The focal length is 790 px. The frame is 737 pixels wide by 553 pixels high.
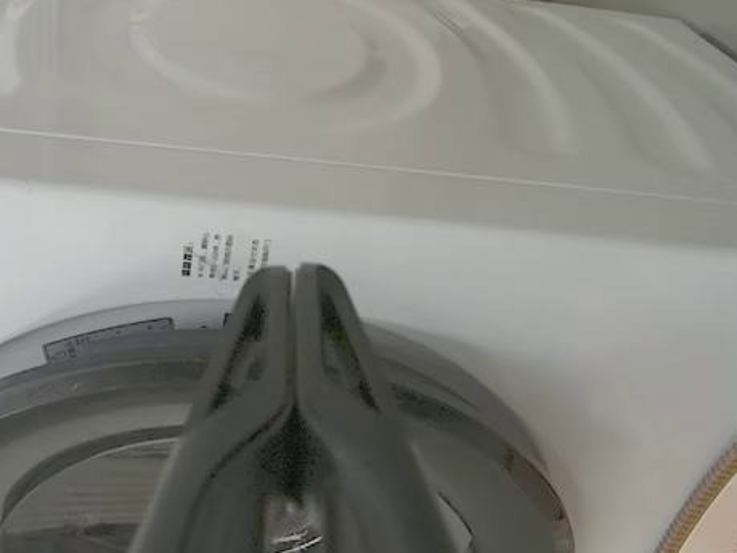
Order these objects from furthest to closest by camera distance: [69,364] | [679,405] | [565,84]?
[565,84] → [679,405] → [69,364]

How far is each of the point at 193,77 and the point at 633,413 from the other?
0.404 m

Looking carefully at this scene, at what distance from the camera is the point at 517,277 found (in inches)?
19.83

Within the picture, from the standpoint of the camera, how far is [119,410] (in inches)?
18.81

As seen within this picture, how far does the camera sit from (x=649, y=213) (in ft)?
1.710

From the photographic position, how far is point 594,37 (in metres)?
0.841

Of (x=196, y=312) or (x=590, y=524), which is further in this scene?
(x=590, y=524)

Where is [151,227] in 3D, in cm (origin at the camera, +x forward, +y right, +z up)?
(45.4, -12.9, 2.9)

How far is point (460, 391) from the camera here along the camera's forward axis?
0.507 m

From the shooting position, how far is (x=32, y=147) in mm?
463

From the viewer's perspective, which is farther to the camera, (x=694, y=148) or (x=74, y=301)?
(x=694, y=148)

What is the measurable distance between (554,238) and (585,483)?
0.232 metres

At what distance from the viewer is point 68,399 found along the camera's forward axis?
0.457 meters

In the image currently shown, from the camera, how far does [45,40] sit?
0.604 m

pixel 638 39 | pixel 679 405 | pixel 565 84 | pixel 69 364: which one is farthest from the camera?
pixel 638 39

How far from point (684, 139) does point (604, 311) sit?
189mm

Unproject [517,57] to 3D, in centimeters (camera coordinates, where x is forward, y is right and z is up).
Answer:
(74.5, 13.7, 20.5)

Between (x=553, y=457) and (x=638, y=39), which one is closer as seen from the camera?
(x=553, y=457)

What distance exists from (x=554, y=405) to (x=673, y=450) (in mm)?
111

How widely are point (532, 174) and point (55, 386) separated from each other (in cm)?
33.2

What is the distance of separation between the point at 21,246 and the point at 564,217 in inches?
13.02

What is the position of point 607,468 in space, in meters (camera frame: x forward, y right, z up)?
(0.620, 0.174, -0.141)

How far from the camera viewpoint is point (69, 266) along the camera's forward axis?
463 mm
